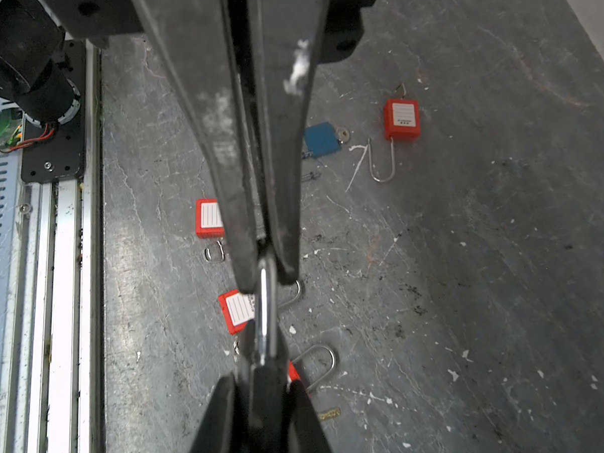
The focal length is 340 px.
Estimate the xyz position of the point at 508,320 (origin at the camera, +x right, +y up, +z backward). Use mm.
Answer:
(218, -92, -403)

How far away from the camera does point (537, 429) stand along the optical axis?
37.7 centimetres

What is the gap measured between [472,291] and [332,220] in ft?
0.55

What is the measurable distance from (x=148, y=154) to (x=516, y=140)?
473mm

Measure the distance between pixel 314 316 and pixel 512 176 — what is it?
0.30 m

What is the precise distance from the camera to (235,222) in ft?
0.27

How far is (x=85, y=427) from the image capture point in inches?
12.51

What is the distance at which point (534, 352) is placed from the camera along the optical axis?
0.40 meters

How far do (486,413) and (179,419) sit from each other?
303 millimetres

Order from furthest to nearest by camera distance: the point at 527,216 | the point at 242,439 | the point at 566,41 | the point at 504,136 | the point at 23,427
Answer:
the point at 566,41 > the point at 504,136 > the point at 527,216 > the point at 23,427 > the point at 242,439

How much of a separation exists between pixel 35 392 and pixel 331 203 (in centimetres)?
36.0

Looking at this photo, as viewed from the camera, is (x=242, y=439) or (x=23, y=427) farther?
(x=23, y=427)

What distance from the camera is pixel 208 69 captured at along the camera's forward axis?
2.75 inches

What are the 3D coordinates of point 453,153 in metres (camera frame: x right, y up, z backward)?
(0.188, 0.088, -0.453)

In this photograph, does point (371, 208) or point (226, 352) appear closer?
point (226, 352)

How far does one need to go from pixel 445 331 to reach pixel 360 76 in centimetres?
31.7

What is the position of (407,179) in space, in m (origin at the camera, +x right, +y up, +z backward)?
(0.126, 0.056, -0.435)

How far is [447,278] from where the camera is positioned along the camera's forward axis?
0.41 m

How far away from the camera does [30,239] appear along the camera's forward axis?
35.1cm

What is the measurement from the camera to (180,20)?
0.218 feet

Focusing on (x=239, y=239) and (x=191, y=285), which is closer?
(x=239, y=239)

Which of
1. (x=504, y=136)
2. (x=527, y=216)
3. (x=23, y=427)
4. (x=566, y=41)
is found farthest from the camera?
(x=566, y=41)

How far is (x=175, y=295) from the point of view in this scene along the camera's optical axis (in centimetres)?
36.0
